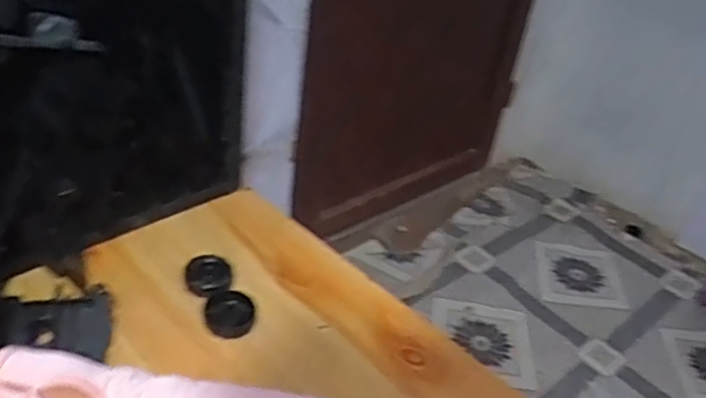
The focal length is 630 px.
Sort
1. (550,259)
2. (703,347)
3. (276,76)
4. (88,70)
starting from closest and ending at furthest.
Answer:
1. (88,70)
2. (276,76)
3. (703,347)
4. (550,259)

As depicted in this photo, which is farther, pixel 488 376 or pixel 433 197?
pixel 433 197

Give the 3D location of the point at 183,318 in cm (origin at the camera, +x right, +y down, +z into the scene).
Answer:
(-14.8, 10.4, 55.2)

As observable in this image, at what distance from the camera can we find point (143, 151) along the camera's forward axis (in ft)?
2.105

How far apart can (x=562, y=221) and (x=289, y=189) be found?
883 millimetres

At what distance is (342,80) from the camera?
150.4 centimetres

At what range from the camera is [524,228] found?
172.9 cm

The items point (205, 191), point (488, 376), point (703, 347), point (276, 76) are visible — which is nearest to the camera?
point (488, 376)

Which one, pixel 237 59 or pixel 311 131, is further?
pixel 311 131

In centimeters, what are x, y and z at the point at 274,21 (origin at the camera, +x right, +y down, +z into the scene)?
(-13.3, -30.0, 106.6)

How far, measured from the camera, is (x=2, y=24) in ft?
1.904

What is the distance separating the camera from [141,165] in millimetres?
641

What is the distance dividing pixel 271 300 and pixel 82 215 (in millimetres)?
196

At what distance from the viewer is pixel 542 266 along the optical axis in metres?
1.602

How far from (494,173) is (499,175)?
21mm

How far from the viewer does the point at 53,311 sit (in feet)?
1.659

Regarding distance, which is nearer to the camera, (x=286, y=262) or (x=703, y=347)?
(x=286, y=262)

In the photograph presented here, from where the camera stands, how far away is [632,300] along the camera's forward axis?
1.536 m

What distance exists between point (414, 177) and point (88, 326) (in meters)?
1.276

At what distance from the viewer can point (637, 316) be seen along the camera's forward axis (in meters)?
1.490

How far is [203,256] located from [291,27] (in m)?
0.601

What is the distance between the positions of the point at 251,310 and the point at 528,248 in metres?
1.197

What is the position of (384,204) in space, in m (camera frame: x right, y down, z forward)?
(0.079, 0.014, 1.597)
